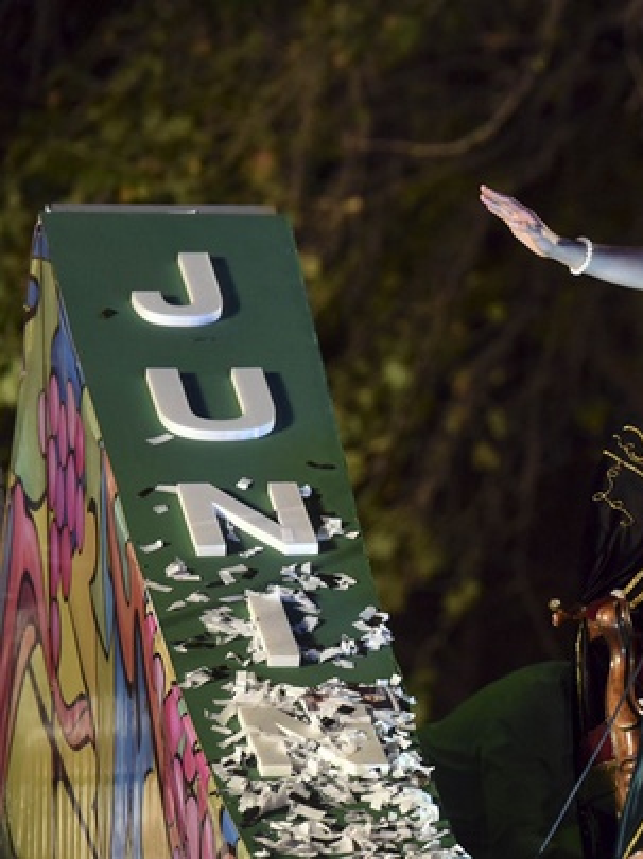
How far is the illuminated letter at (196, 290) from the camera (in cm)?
1053.1
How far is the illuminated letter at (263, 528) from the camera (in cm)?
1002.4
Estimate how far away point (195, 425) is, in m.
10.273
